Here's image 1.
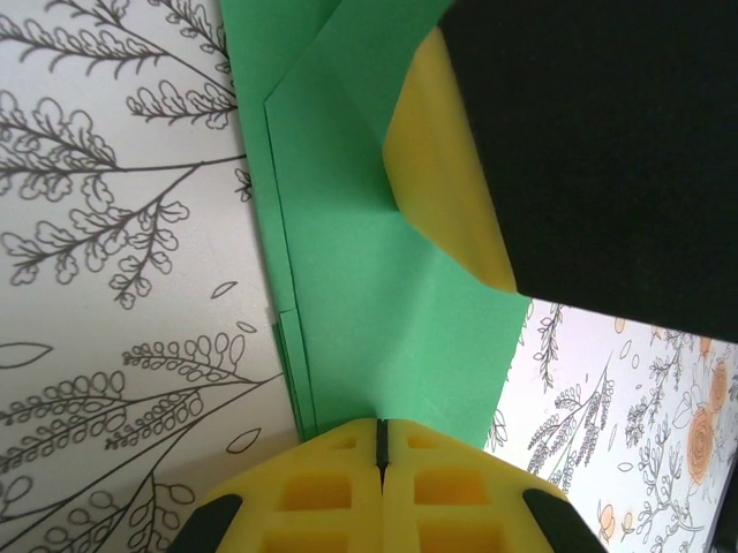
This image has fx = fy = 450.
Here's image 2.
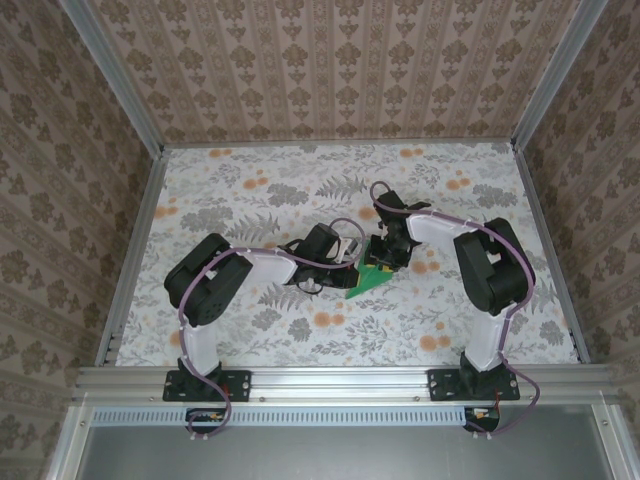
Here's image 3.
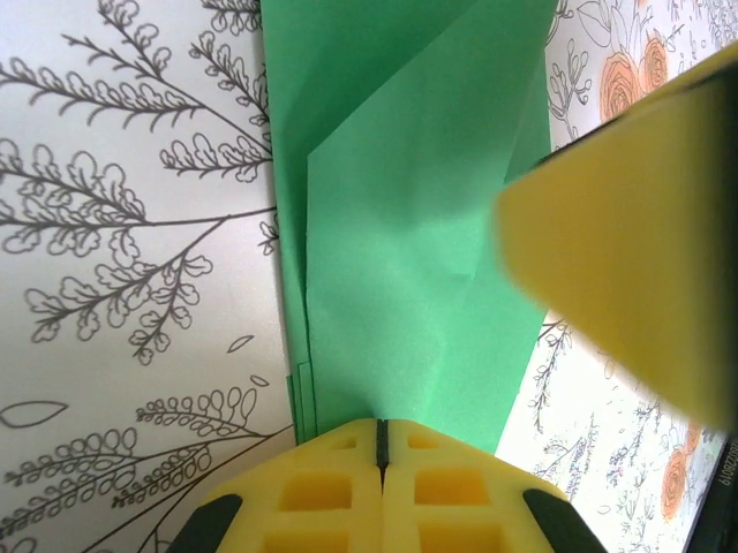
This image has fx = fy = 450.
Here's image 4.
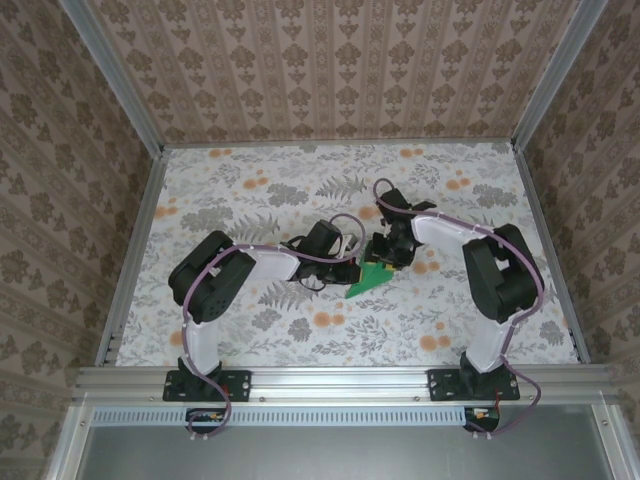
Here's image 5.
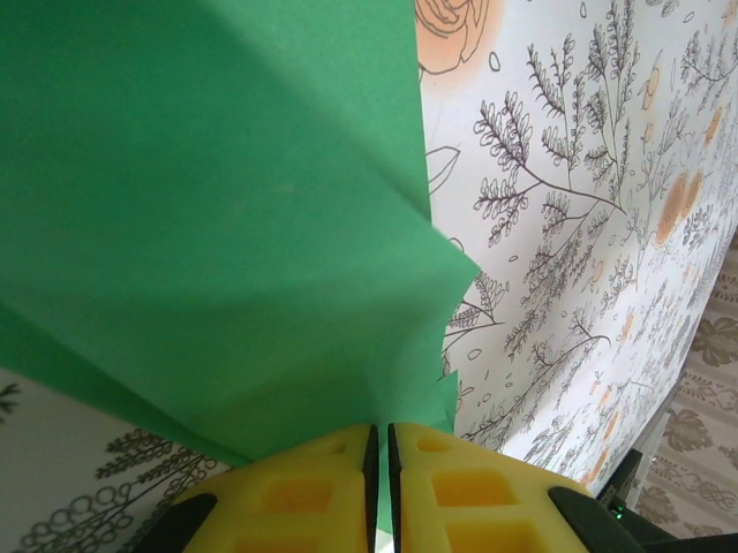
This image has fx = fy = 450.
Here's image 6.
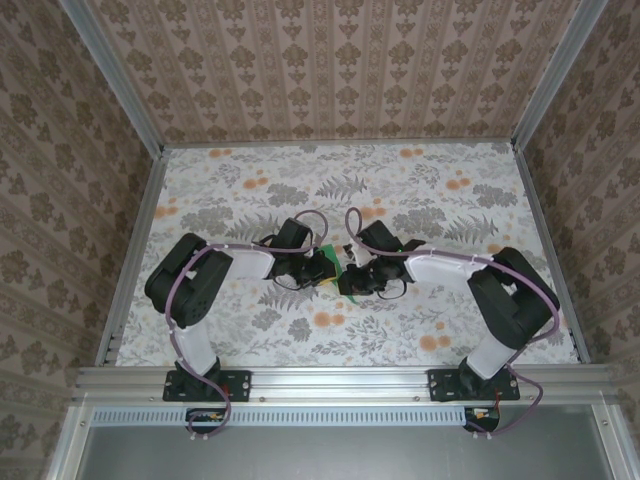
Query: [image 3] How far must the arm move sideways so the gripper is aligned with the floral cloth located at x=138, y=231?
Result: Left: 4 cm
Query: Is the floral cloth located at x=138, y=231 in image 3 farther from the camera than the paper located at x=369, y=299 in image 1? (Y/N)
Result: N
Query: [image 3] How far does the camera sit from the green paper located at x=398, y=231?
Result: 9 cm
